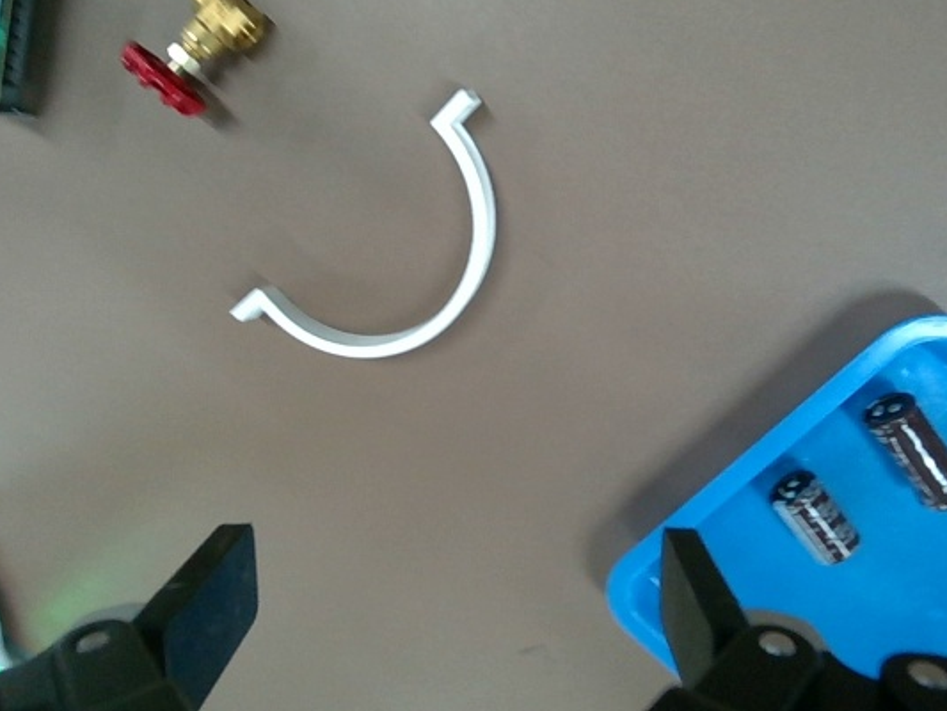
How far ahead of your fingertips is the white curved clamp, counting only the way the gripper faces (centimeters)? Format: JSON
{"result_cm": 25.8}
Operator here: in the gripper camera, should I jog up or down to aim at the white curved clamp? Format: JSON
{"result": "up"}
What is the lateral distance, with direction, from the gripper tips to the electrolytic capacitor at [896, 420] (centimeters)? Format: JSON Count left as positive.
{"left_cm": -22.0}
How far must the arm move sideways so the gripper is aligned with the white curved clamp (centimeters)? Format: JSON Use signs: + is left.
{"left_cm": 13.1}
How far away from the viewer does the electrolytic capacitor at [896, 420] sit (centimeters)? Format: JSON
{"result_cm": 36.4}
